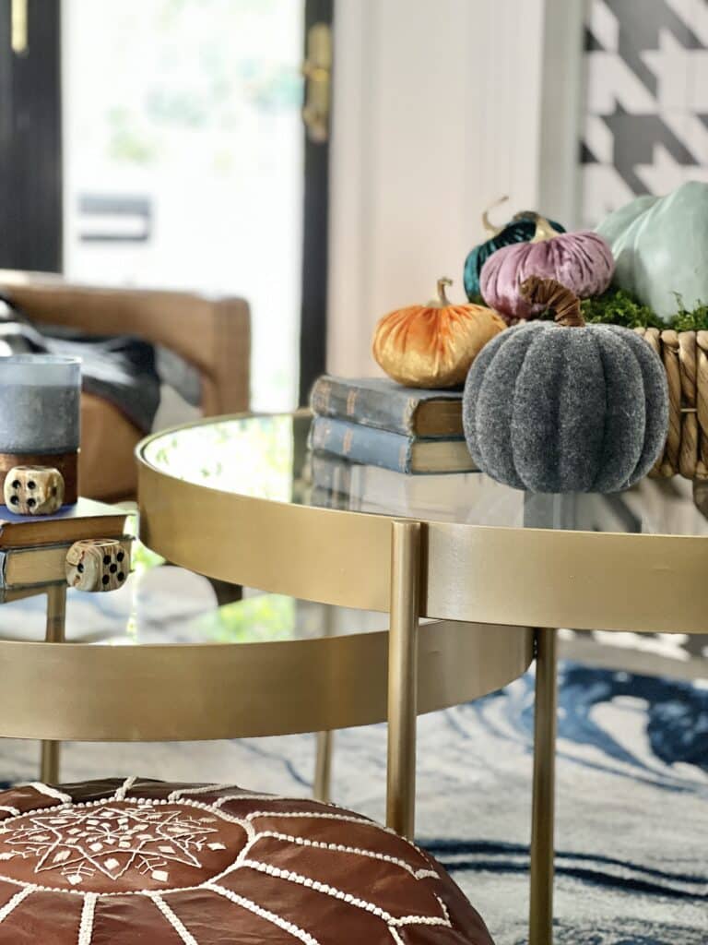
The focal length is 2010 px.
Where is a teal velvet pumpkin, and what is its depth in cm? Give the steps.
Pixel: (499, 241)
Edge pixels: (463, 279), (535, 210)
Apparent span = sqrt((535 - 463)^2 + (279 - 210)^2) = 100 px
Real span: about 9.5 cm
Depth = focal length * real span / apparent span = 2010 * 9.5 / 100 = 190.9 cm
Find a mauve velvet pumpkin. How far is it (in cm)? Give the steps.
Pixel: (546, 263)
Edge pixels: (479, 287), (611, 252)
Apparent span = sqrt((611 - 479)^2 + (287 - 252)^2) = 137 px
Real span: about 12.1 cm
Depth = focal length * real span / apparent span = 2010 * 12.1 / 137 = 177.5 cm
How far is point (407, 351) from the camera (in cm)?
180.3
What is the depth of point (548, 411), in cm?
157.9
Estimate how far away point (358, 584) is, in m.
1.52
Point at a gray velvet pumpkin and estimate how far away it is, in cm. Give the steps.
Pixel: (564, 403)
Edge pixels: (465, 390), (666, 415)
Apparent span = sqrt((666 - 465)^2 + (415 - 390)^2) = 203 px
Real span: about 16.1 cm
Depth = focal length * real span / apparent span = 2010 * 16.1 / 203 = 159.4 cm
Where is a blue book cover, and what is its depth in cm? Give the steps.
Pixel: (389, 447)
Edge pixels: (310, 434), (474, 464)
Apparent span = sqrt((474 - 310)^2 + (464 - 434)^2) = 167 px
Real span: about 14.7 cm
Depth = focal length * real span / apparent span = 2010 * 14.7 / 167 = 176.9 cm
